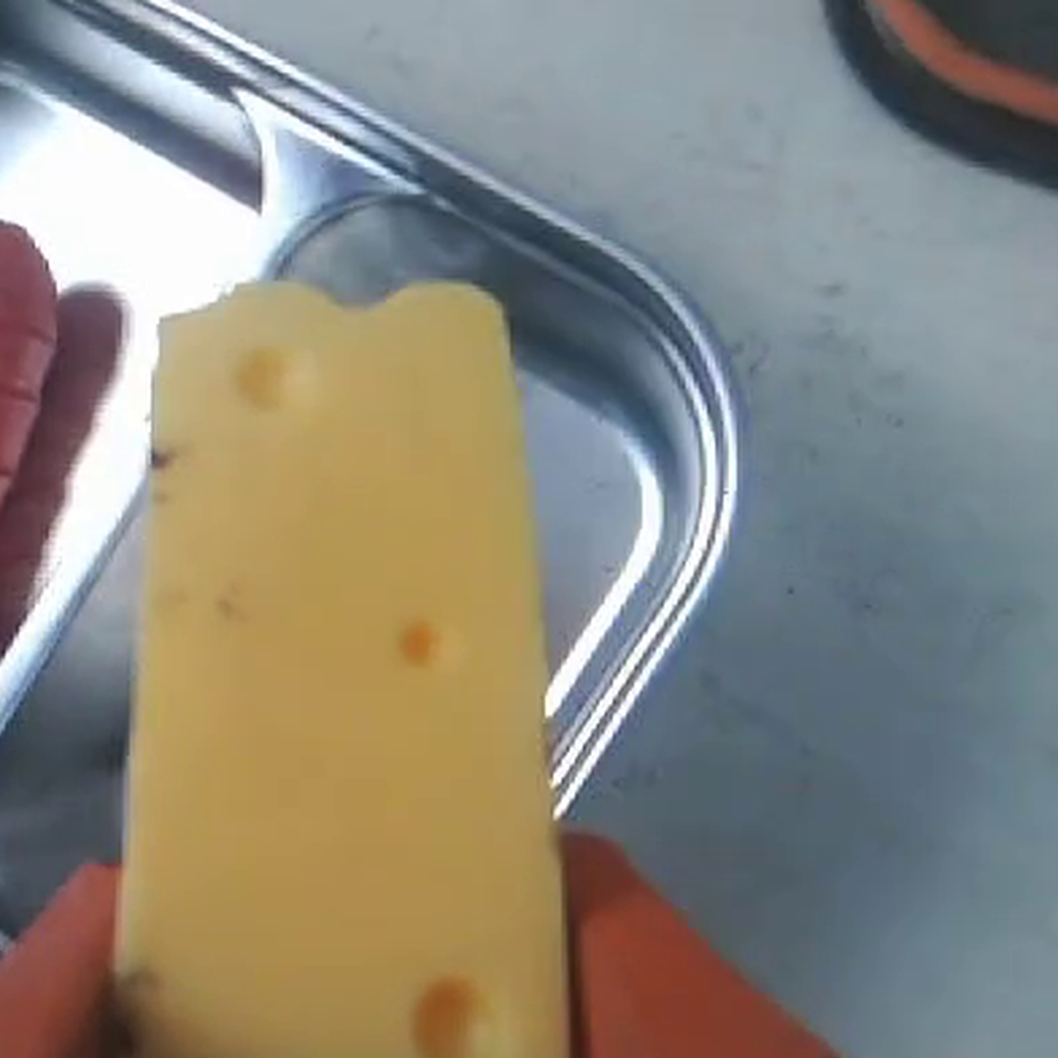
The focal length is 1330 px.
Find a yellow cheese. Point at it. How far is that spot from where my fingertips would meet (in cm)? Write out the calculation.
Where the fingertips would meet: at (356, 969), depth ≈ 12.0 cm
Yellow cheese: at (346, 897), depth ≈ 9.7 cm
Ahead = object depth - fingertip depth = 9.7 - 12.0 = -2.3 cm
Right of the fingertips ≈ -0.1 cm
Down from the fingertips ≈ -1.2 cm
Total distance = √(ahead² + right² + down²) = √((-2.3)² + (-0.1)² + (-1.2)²) = 2.6 cm
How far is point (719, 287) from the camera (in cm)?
24.4
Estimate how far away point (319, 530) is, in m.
0.104
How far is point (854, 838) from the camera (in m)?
0.230
